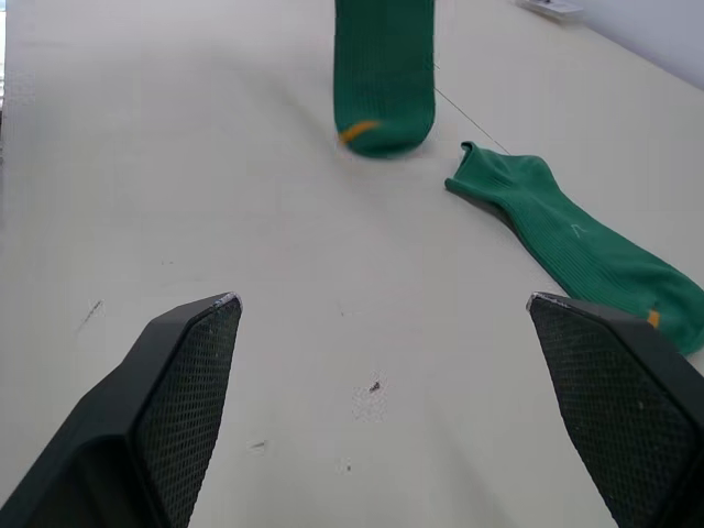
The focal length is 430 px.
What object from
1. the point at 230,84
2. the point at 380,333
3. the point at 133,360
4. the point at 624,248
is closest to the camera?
the point at 133,360

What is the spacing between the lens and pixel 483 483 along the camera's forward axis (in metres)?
0.191

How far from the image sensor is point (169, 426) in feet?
0.213

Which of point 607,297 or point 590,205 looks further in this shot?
point 590,205

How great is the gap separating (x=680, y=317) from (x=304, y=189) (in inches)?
10.60

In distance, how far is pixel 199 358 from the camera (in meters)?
0.077

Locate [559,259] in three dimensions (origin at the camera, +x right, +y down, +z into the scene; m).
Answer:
(0.148, -0.001, 0.306)

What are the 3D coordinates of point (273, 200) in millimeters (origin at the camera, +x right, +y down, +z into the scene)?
(-57, -43, 310)

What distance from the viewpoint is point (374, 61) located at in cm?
34.6

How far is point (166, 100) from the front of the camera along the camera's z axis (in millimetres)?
381

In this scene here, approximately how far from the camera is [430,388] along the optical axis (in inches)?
8.81

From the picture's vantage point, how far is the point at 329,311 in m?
0.249

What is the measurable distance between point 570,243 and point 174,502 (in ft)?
1.047

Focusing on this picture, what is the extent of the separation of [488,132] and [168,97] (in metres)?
0.304

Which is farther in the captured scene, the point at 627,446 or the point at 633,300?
the point at 633,300

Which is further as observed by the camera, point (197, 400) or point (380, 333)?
point (380, 333)

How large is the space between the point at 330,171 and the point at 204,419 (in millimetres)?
284

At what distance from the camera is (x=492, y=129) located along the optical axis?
1.413ft

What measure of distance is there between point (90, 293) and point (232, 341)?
0.588 ft

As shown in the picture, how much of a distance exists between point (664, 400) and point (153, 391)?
7.3 cm

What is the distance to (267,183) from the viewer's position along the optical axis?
322mm

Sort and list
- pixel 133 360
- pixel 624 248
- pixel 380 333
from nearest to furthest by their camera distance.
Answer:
pixel 133 360 < pixel 380 333 < pixel 624 248

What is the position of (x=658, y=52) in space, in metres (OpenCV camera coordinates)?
(0.468, -0.319, 0.651)
